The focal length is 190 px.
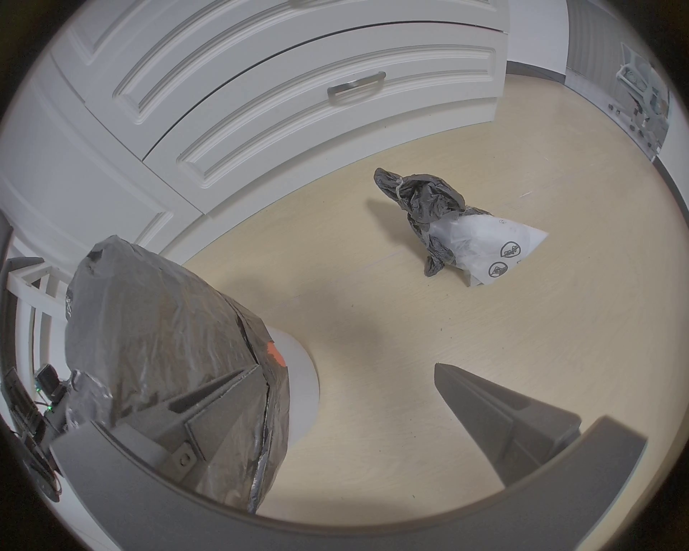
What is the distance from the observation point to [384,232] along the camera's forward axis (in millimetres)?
299

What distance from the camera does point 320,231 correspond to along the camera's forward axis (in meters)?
0.337

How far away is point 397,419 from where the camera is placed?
0.191 m

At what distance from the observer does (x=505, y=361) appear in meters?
0.175

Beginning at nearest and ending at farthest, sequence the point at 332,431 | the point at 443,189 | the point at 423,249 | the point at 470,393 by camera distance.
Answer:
the point at 470,393, the point at 443,189, the point at 332,431, the point at 423,249

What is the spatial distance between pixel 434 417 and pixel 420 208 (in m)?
0.243

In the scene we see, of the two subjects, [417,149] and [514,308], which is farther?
[417,149]

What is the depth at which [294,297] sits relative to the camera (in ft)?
0.990

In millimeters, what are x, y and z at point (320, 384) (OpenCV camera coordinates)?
(-34, 151, 237)

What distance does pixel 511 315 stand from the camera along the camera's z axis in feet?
0.631

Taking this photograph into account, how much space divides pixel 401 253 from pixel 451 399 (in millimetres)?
226

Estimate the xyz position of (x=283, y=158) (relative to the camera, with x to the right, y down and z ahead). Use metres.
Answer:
(-0.120, -0.232, 0.318)

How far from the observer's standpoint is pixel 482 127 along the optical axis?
339mm

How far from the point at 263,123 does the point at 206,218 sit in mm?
254

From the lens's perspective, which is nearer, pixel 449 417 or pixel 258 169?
pixel 449 417

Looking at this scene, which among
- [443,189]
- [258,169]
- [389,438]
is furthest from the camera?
[258,169]

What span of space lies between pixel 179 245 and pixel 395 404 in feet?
1.941

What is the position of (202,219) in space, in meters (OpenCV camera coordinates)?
(-0.336, -0.135, 0.363)

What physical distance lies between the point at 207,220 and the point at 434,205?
1.536 ft

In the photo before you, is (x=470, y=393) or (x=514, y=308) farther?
(x=514, y=308)

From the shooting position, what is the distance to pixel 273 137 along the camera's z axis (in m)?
0.279

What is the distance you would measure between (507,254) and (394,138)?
350 millimetres

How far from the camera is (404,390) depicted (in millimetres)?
203
